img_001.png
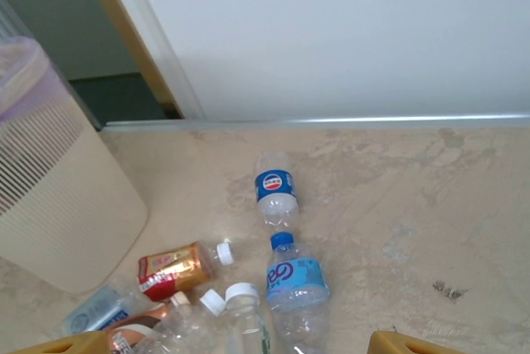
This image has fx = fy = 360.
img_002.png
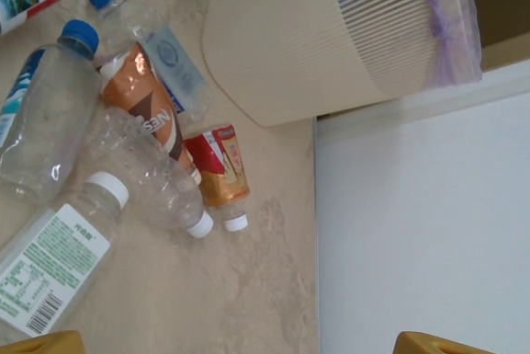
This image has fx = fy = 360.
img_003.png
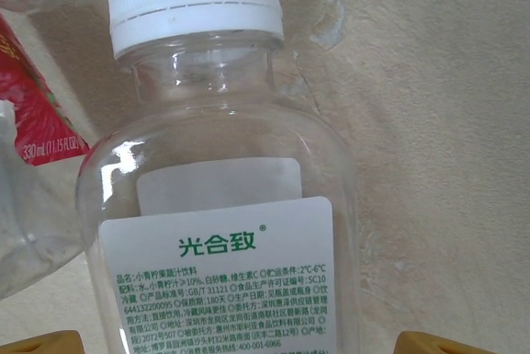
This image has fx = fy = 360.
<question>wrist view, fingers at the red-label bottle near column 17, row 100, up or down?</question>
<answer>up</answer>
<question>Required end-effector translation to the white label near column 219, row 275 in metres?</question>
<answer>left 0.004 metres, up 0.023 metres and forward 0.000 metres</answer>
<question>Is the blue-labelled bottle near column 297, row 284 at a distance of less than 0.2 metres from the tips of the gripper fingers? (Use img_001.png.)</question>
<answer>nope</answer>
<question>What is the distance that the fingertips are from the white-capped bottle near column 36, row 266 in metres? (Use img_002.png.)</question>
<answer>0.224 metres</answer>
